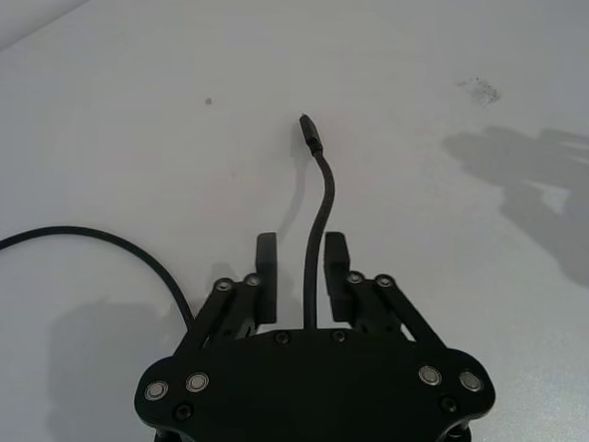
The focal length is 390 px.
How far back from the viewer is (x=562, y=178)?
277 millimetres

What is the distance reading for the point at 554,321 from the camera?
23.2 centimetres

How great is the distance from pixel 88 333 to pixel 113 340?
18 millimetres

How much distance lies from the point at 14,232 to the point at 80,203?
4.6cm

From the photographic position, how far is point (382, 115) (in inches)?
12.06

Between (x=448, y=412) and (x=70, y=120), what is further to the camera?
(x=70, y=120)

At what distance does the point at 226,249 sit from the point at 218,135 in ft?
0.309

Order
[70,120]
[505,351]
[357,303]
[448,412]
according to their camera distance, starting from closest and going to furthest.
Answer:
[448,412]
[357,303]
[505,351]
[70,120]

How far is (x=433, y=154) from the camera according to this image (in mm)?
289

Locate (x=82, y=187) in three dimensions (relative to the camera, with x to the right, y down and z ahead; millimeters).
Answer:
(-152, -24, 277)

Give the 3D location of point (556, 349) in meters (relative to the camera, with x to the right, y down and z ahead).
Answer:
(0.151, 0.074, 0.225)

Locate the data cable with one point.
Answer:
[327, 196]

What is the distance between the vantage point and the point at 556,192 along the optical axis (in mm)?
272

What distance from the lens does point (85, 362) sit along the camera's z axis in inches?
9.09

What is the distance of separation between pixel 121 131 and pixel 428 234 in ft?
0.777

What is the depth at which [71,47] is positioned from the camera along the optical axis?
33.3 cm

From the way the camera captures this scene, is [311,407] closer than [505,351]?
Yes

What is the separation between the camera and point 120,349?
23.3cm
